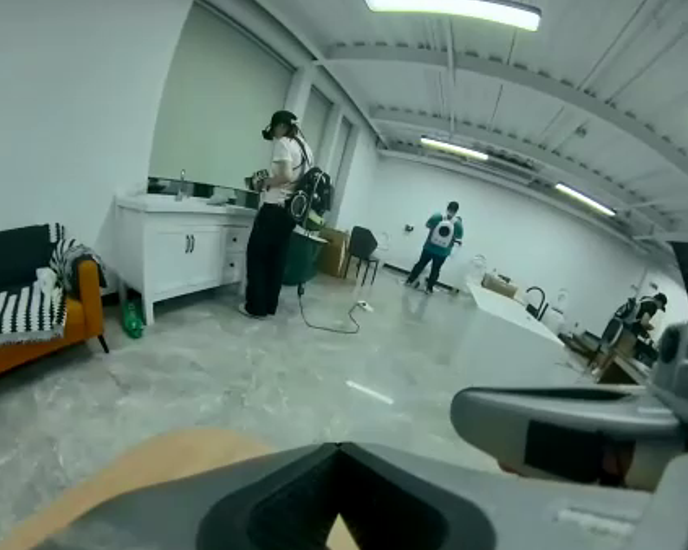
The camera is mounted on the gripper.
1. Need depth of the white cabinet at (186, 246) from the camera. Use m. Just the number.
1.50
2. what is distance of the person at (277, 223) to the camera
Use m. Just the number.
1.68
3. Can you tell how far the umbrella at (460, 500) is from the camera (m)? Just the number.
Umbrella not visible
